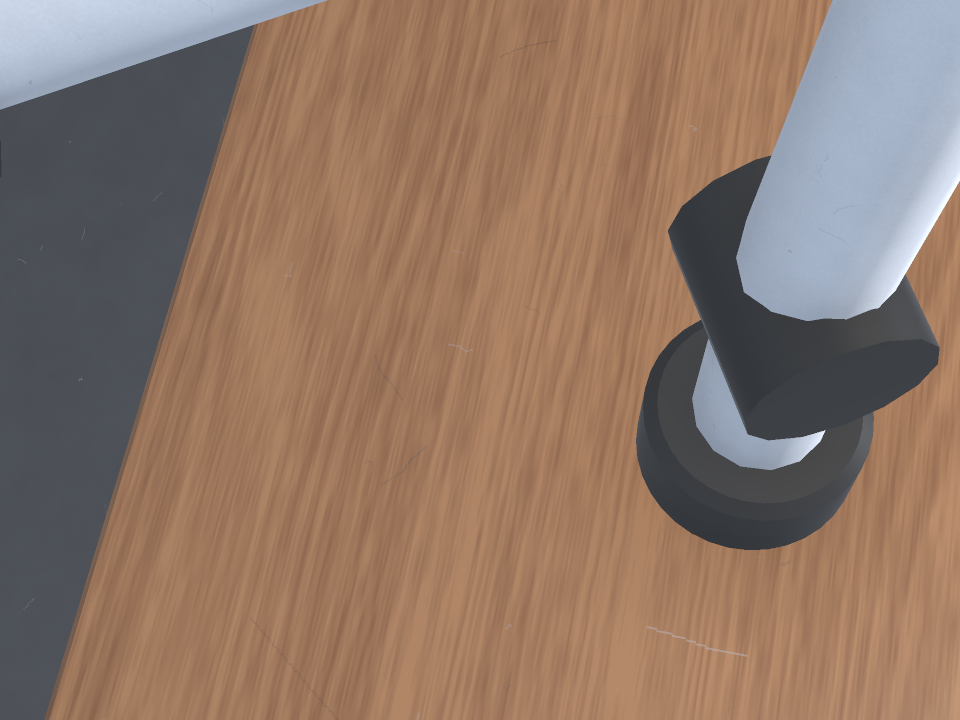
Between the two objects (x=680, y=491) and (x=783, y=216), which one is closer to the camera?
(x=783, y=216)

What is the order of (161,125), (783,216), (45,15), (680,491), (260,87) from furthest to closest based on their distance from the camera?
(161,125), (260,87), (680,491), (783,216), (45,15)

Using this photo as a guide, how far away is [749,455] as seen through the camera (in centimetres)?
50.9

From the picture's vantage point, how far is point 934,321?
576mm

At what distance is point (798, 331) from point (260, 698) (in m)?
0.205

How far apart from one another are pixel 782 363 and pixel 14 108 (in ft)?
4.409

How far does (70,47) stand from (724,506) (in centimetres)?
27.3

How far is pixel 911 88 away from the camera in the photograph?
34.1 cm

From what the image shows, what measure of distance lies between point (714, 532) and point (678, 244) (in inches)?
4.33

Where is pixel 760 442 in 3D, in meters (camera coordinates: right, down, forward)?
(0.081, 0.024, 0.499)

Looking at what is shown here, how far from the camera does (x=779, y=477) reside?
1.691 ft

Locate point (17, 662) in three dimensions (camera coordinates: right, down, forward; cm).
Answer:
(-37.8, 24.8, 142.0)

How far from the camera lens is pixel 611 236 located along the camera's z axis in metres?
0.590

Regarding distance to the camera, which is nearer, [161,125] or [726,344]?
[726,344]

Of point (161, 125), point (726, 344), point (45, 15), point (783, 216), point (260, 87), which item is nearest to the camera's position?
point (45, 15)

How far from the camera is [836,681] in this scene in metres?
0.525

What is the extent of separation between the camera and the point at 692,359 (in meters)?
0.532

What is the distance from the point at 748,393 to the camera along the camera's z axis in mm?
439

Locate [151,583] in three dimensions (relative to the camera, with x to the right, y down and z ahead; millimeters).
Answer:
(-102, 69, 538)

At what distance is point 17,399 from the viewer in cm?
151.9

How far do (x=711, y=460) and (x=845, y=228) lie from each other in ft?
0.467

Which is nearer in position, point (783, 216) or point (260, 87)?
point (783, 216)

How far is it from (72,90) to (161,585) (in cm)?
119.9
